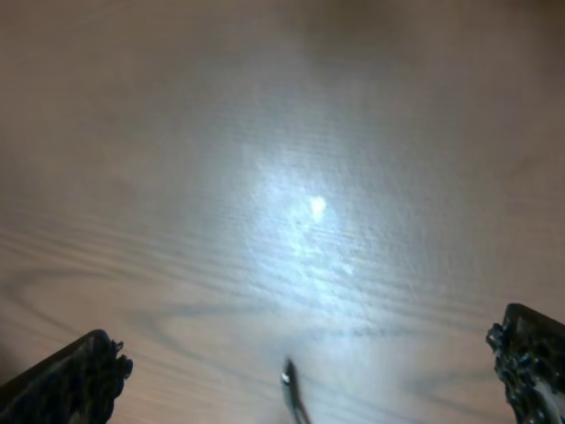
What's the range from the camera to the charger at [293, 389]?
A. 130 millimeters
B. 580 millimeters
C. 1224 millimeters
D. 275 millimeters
D. 275 millimeters
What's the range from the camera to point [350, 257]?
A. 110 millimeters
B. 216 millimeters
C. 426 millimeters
B. 216 millimeters
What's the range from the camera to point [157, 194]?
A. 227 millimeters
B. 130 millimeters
A. 227 millimeters
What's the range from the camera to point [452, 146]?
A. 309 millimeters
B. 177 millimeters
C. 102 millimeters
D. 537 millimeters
B. 177 millimeters
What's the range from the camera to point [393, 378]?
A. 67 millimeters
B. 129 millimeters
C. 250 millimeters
C. 250 millimeters
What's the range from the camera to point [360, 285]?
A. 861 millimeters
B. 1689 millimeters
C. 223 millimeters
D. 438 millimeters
C. 223 millimeters
